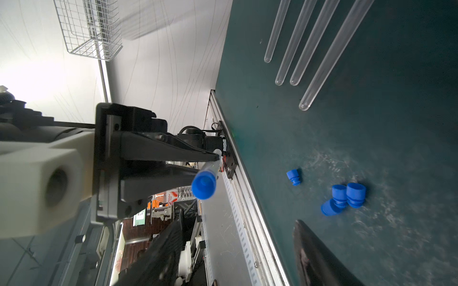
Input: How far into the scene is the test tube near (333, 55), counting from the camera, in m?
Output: 0.198
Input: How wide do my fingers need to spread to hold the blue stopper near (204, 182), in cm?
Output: 1.5
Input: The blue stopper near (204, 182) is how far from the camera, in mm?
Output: 99
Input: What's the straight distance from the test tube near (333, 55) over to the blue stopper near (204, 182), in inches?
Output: 8.3
